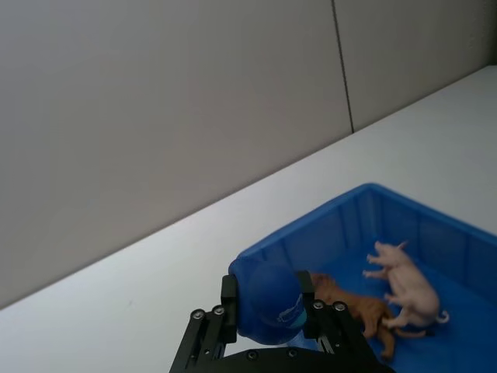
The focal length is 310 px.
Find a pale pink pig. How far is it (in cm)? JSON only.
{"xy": [415, 294], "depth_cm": 25.0}
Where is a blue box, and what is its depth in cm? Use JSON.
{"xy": [330, 241], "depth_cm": 33.6}
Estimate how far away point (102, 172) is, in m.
0.46
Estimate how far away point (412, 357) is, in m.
0.24
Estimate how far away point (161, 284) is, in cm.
40.1
